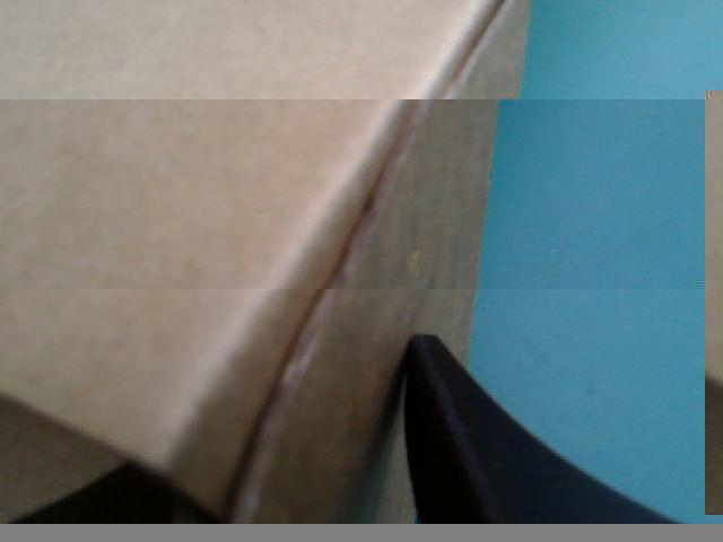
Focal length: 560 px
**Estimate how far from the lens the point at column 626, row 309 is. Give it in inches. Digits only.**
10

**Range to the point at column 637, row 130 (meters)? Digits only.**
0.29

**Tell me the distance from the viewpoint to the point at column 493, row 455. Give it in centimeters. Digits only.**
8

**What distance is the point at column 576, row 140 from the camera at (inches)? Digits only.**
12

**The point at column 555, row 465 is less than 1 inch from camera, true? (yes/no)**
No.

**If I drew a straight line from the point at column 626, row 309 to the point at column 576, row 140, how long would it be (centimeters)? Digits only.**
10

